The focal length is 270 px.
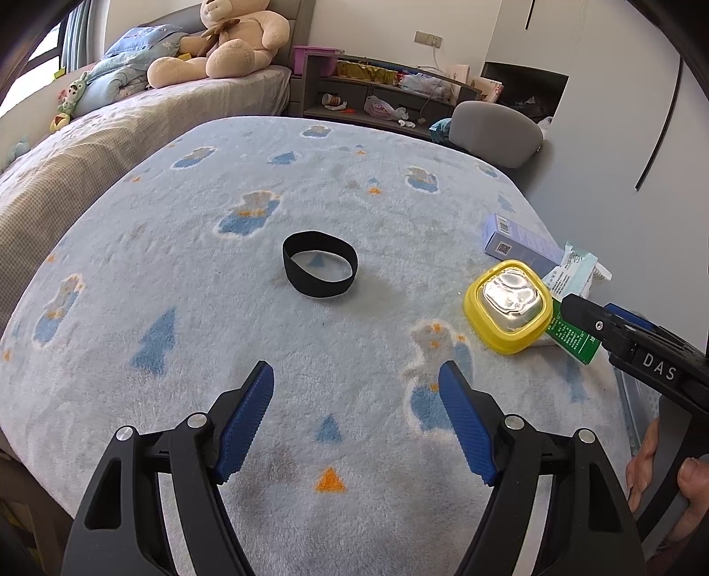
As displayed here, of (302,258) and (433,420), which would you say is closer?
(433,420)

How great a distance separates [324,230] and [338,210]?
0.039m

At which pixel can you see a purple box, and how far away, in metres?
[516,244], 0.249 metres

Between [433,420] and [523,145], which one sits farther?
[523,145]

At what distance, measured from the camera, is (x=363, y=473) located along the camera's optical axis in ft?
0.418

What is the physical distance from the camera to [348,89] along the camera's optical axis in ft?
3.838

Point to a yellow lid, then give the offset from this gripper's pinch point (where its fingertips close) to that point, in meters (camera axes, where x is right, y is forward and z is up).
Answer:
(510, 307), offset (0.118, 0.054, 0.031)

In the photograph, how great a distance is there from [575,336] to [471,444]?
17.0 centimetres

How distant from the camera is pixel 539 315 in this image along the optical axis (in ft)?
0.557

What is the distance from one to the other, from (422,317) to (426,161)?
0.347 m

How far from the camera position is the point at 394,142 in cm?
45.8

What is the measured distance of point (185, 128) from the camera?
20.87 inches

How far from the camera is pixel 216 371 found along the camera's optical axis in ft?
0.484

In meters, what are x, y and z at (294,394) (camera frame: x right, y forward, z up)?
(-0.036, 0.150, -0.054)

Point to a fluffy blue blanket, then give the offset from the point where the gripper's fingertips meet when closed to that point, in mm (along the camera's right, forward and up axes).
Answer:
(186, 248), offset (-150, 75, 83)

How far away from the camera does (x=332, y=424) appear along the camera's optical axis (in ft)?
0.469

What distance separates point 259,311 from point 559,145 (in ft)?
3.470

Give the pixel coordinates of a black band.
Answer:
(320,270)

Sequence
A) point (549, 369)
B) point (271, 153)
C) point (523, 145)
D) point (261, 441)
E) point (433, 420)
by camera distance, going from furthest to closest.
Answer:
point (523, 145), point (271, 153), point (549, 369), point (433, 420), point (261, 441)

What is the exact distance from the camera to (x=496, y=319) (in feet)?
0.608

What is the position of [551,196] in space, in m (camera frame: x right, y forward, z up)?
(0.672, 0.704, 0.366)
